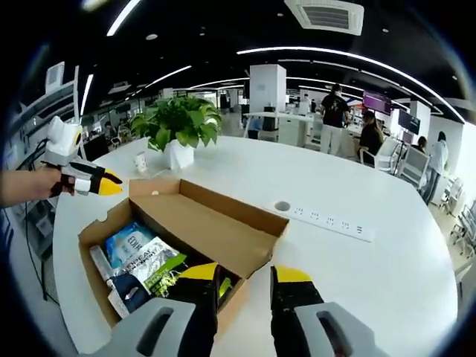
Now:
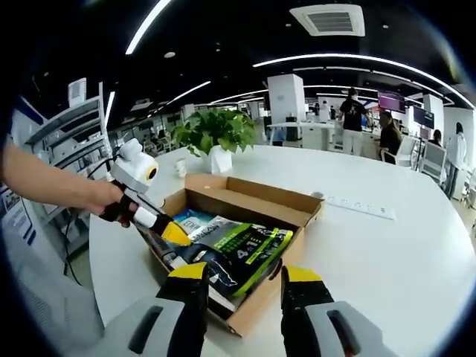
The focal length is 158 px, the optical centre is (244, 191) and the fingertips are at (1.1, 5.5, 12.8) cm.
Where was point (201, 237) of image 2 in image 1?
[136, 266]
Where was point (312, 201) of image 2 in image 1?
[277, 222]
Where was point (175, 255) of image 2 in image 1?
[113, 285]
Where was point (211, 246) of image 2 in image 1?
[142, 282]
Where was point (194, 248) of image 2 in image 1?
[127, 280]
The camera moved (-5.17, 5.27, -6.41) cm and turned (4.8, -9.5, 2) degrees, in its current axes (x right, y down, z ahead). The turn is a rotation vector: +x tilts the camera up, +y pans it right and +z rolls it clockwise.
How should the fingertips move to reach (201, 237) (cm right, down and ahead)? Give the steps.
Match in image 1: (136, 266)
Lens distortion: too large to triangulate
Depth ≈ 25.0 cm
Right of the camera ≈ -7.1 cm
Down from the camera ≈ 7.6 cm
Offset = (right, down, depth) − fingertips = (-7.1, 7.6, 25.0) − (1.1, 5.5, 12.8) = (-8.2, 2.1, 12.2) cm
If I closed now, would that point be between the fingertips? no
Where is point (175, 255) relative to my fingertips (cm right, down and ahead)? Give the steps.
Match in image 1: (113, 285)
Lens distortion: too large to triangulate
Depth ≈ 24.0 cm
Right of the camera ≈ -11.9 cm
Down from the camera ≈ 11.0 cm
Offset = (right, down, depth) − fingertips = (-11.9, 11.0, 24.0) − (1.1, 5.5, 12.8) = (-13.0, 5.5, 11.2) cm
If I closed now, would that point be between the fingertips? no
